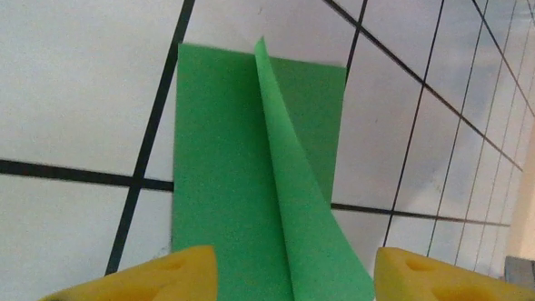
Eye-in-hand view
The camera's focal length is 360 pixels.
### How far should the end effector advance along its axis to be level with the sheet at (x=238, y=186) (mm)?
54 millimetres

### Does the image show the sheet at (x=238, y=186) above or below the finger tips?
above

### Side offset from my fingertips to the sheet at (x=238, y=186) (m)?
left 0.023 metres

